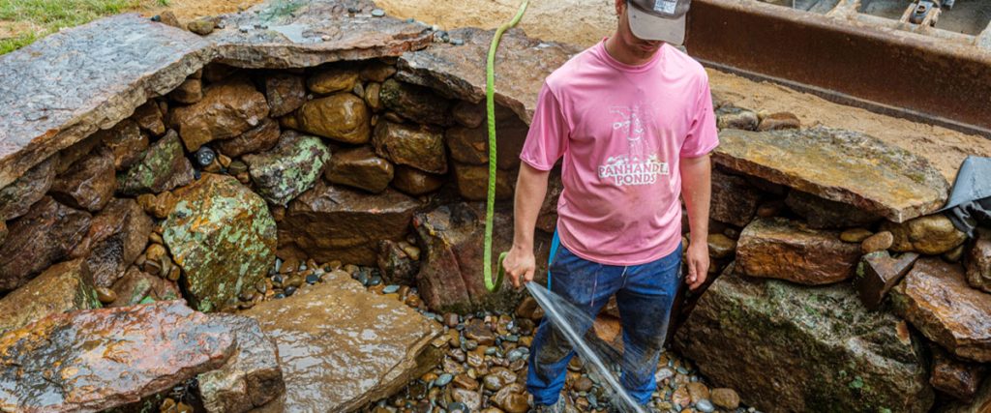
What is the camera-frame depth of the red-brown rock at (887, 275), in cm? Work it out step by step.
Edge pixels: (912, 252), (866, 307)
Physical size across the line of sight ≈ 32.0 cm
Size in pixels = sqrt((912 - 866)^2 + (307 - 252)^2) = 72 px
Focal length ≈ 720 px
Distance from the camera = focal length * physical size / size in pixels = 720 * 32.0 / 72 = 320.0 cm
